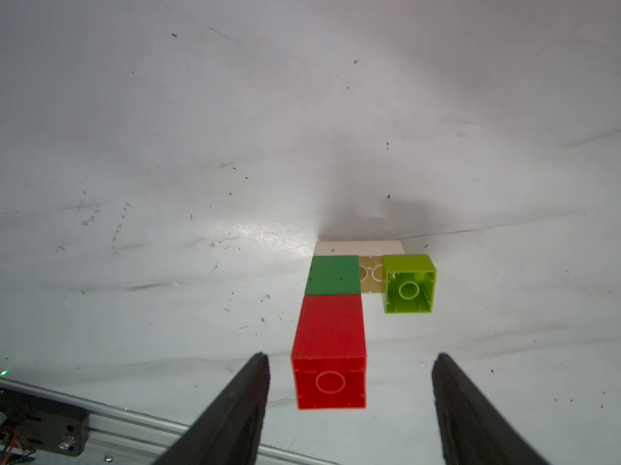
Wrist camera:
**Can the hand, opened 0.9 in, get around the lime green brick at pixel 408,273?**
No.

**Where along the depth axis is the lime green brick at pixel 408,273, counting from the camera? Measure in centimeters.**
Close to 17 cm.

